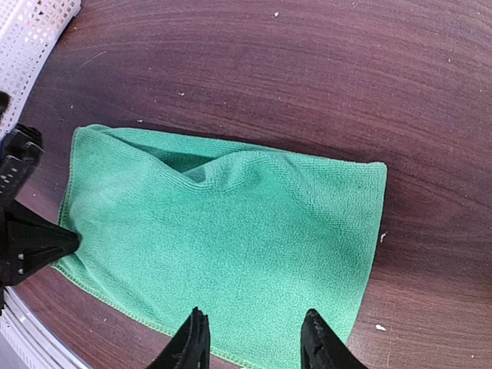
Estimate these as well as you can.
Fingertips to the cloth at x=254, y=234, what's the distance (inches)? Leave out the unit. 3.2
